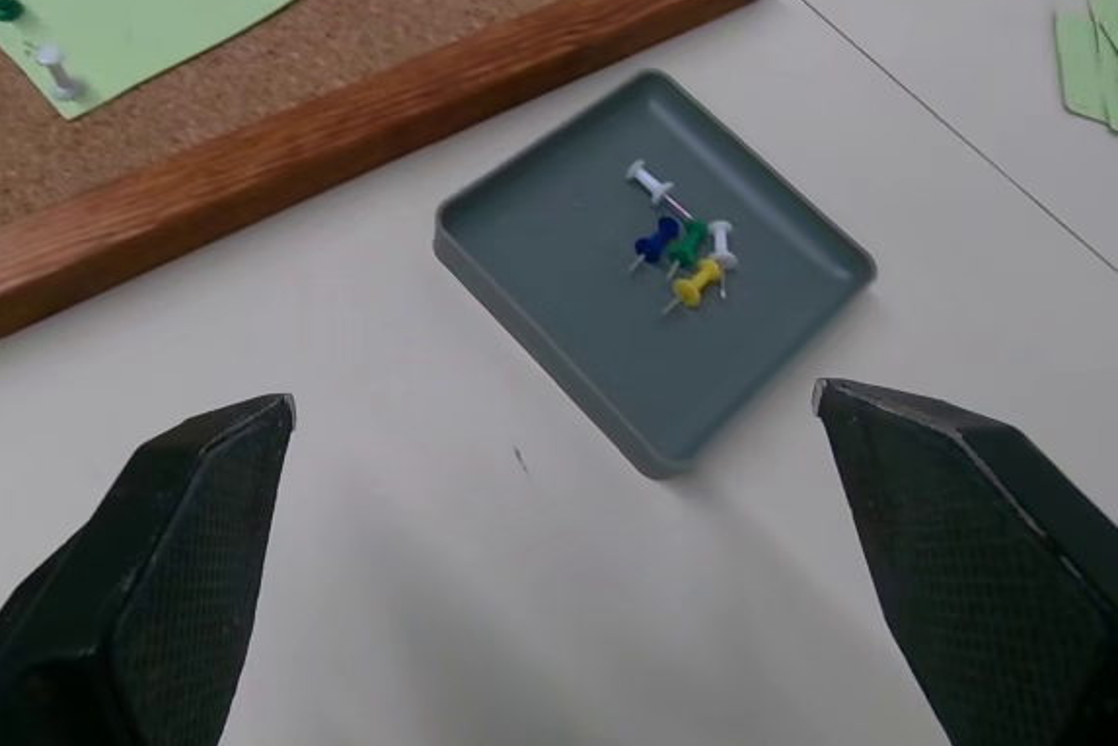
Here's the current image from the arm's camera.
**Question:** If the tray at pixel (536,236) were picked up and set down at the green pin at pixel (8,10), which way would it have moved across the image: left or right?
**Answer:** left

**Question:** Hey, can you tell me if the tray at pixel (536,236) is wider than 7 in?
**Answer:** no

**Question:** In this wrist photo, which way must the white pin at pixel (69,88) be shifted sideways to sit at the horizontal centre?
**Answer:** right

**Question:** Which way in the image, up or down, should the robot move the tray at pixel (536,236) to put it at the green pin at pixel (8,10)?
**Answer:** up

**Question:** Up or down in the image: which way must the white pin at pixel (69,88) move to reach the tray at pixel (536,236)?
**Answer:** down

